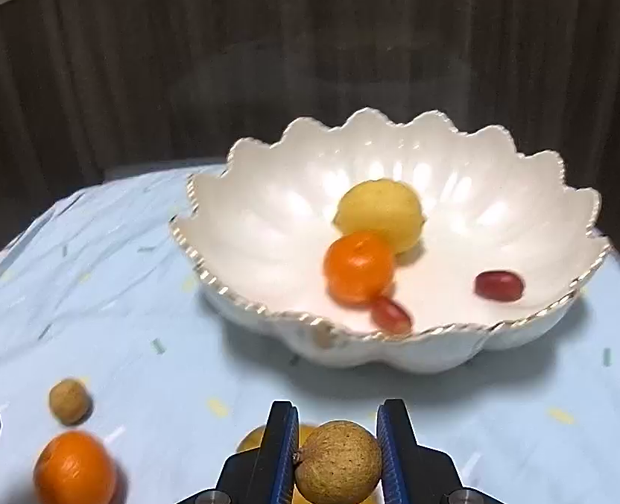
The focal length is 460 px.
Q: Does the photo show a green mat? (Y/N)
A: N
Q: Locate a scalloped white bowl with one point.
A: x=255, y=220
Q: Compare the depth of the surface at x=234, y=209 and the surface at x=307, y=339. Which is farther?
A: The more distant is the surface at x=234, y=209.
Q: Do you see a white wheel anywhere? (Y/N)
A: N
